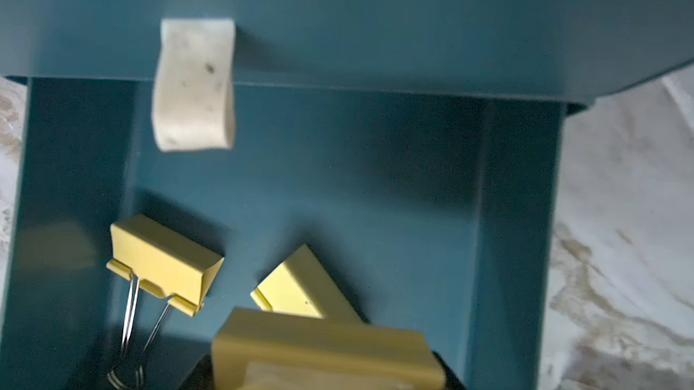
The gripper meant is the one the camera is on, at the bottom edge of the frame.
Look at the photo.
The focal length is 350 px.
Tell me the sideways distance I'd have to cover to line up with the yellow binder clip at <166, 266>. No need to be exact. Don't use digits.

Left seven centimetres.

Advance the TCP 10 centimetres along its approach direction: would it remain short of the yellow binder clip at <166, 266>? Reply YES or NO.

NO.

